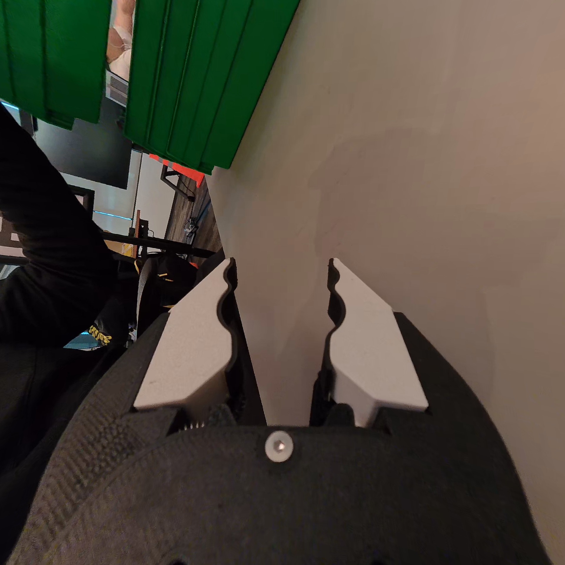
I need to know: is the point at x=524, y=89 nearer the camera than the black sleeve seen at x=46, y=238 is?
yes
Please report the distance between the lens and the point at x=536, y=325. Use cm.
Approximately 9.2 cm.
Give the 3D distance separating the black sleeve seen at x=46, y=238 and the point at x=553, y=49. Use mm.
Looks like 564 mm.
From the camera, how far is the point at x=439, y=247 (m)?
Roughly 0.124 m from the viewpoint.
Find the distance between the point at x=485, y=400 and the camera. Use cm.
10.1 cm.
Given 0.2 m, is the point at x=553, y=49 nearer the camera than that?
yes
